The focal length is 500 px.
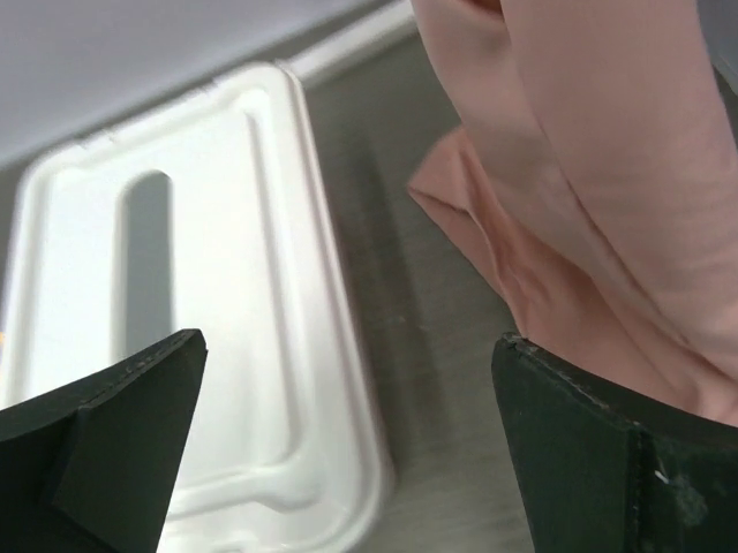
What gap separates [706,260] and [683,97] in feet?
0.228

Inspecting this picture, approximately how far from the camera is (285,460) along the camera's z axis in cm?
21.7

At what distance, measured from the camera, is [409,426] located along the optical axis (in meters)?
0.352

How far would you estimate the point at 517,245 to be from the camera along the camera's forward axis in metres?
0.373

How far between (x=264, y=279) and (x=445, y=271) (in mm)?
178

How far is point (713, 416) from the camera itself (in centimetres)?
26.2

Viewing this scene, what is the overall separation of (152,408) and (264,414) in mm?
122

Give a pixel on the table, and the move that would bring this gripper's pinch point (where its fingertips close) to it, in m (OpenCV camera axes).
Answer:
(424, 334), offset (0.049, 0.024, 0.227)

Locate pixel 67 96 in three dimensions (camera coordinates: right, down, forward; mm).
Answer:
(-368, -220, 594)

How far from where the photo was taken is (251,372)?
23.8cm

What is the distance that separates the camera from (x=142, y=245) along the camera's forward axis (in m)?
0.293

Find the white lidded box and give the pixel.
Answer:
(206,324)

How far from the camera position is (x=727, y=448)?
62 mm

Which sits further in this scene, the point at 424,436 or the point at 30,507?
the point at 424,436

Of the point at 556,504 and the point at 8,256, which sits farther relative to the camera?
the point at 8,256

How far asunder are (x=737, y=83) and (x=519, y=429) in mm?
425

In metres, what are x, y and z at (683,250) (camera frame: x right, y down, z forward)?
(0.121, -0.010, 0.194)

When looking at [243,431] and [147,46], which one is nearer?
[243,431]

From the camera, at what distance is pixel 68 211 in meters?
0.325
